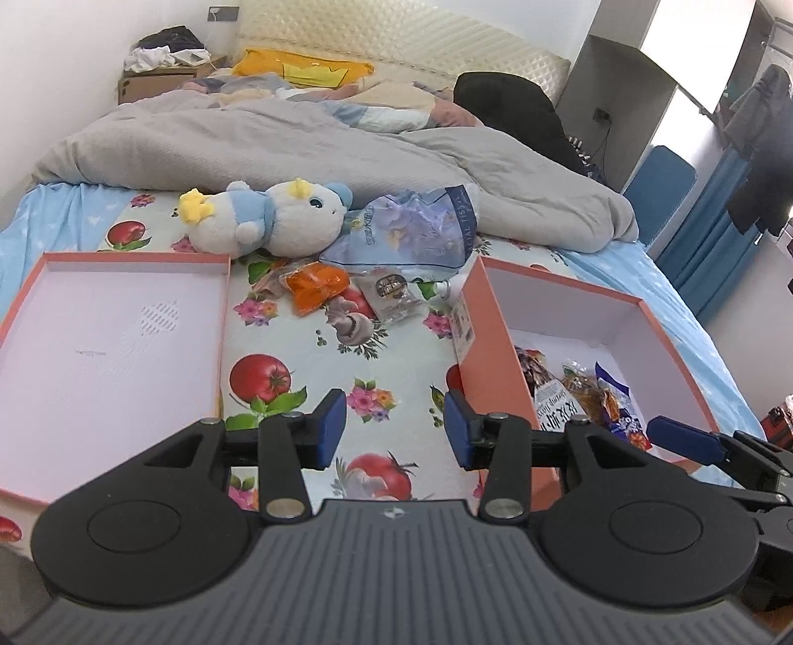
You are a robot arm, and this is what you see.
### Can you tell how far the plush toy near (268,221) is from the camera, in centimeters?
Close to 46.7 centimeters.

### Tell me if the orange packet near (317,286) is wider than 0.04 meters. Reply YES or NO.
YES

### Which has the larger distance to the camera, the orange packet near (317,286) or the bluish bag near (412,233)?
Probably the bluish bag.

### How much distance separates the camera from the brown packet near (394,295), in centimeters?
Around 50.0 centimeters.

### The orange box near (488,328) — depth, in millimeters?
Estimated at 404 millimeters.

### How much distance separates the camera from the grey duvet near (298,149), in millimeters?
That's 654 millimeters.

